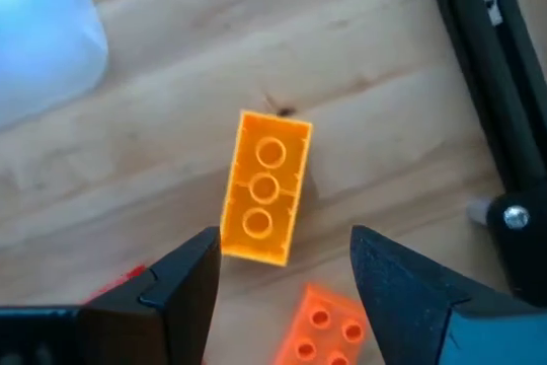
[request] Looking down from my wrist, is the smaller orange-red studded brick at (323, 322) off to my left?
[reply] No
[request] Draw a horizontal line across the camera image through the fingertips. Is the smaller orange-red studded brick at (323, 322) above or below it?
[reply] Below
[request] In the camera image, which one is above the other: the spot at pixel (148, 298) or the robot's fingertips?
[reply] The robot's fingertips
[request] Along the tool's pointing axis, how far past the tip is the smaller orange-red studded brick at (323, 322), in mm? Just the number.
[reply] 23
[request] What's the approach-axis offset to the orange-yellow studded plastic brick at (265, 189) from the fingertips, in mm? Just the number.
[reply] 43
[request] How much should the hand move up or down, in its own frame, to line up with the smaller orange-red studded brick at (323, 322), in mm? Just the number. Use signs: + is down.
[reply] 57
